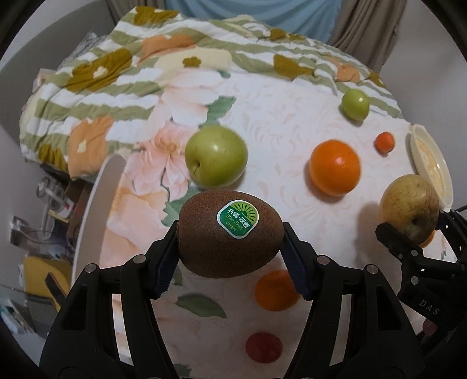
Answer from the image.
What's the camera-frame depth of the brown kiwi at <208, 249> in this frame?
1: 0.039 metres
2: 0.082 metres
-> 2
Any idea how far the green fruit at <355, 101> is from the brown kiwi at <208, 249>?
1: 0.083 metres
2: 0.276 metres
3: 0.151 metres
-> 2
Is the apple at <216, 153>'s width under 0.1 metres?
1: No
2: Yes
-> 2
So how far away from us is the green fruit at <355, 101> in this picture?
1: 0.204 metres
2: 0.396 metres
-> 1
